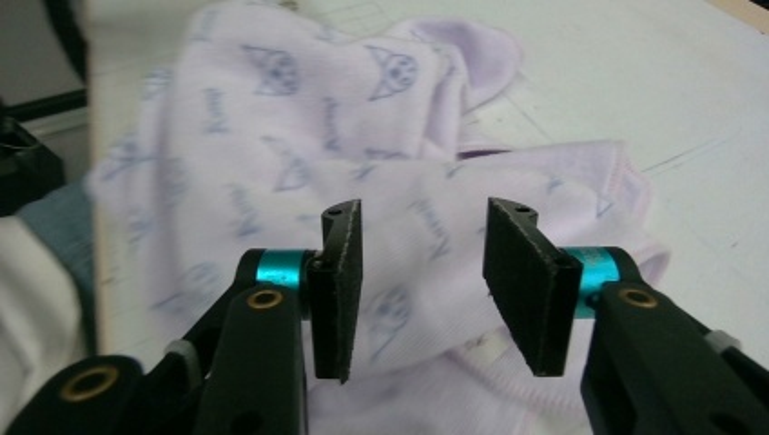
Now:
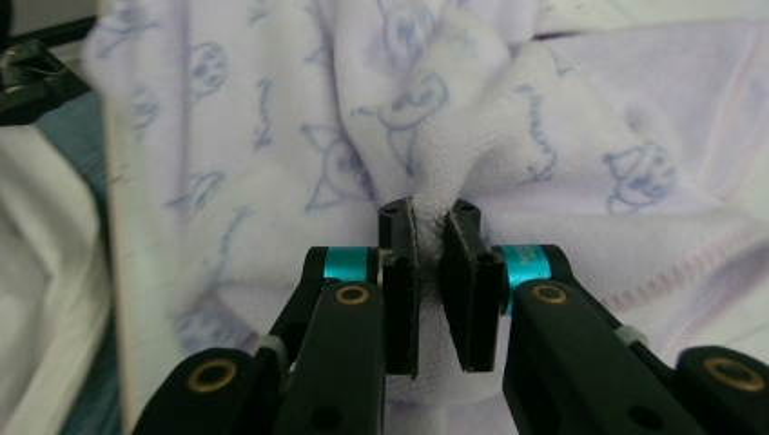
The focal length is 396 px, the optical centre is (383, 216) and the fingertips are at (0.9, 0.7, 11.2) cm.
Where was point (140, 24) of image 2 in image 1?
[138, 156]
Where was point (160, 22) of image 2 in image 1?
[153, 155]
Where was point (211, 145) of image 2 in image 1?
[195, 242]
